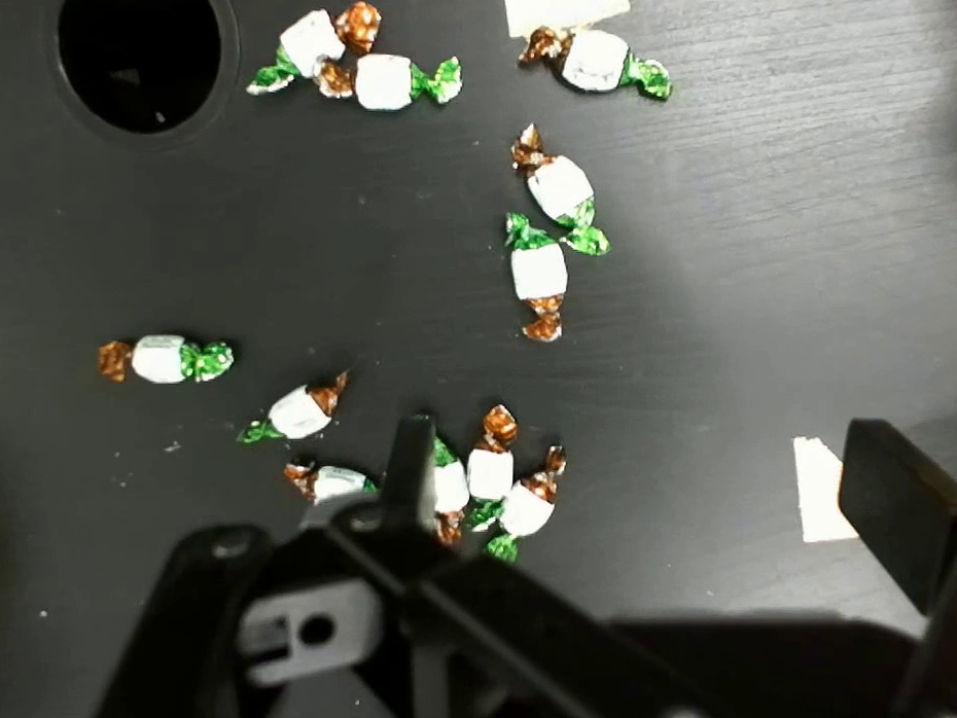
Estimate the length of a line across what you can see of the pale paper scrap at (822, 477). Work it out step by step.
Physical span ≈ 4.9 cm
Endpoints: (817, 437), (831, 541)
Apparent span = √((831 - 817)² + (541 - 437)²) = 105 px
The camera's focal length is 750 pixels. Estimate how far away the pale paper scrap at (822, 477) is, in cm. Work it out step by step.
Distance from the camera = focal length × physical span / apparent span = 750 × 4.9 / 105 = 35.0 cm
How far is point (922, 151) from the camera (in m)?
0.31
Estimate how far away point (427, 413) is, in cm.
34.4
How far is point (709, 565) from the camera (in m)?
0.35
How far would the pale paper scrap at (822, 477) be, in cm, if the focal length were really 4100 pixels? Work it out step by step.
Distance from the camera = focal length × physical span / apparent span = 4100 × 4.9 / 105 = 191.3 cm
